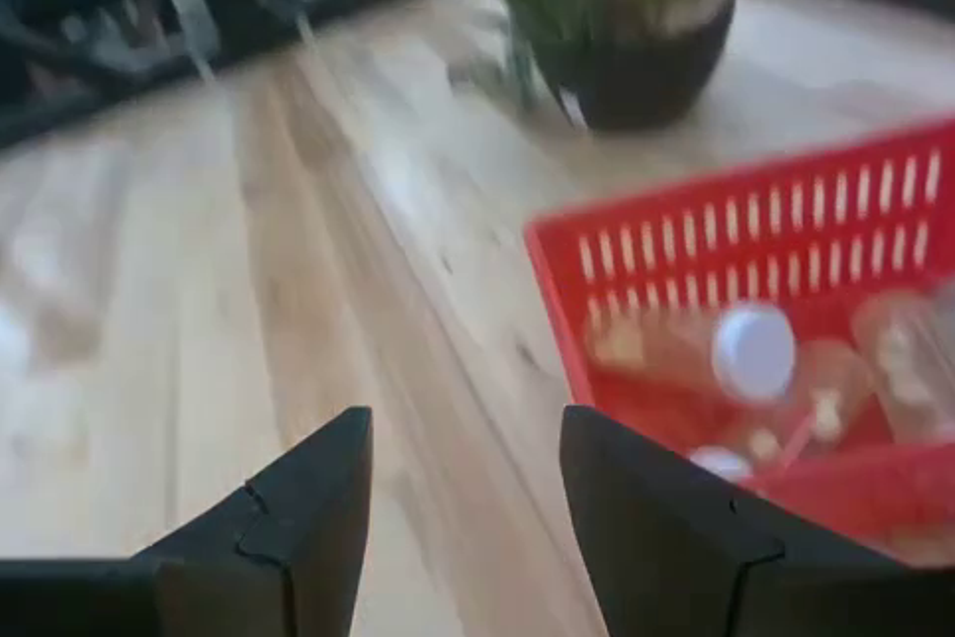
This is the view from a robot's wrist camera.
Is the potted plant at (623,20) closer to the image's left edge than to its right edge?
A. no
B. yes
A
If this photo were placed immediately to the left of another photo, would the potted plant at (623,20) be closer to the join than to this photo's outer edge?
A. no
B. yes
B
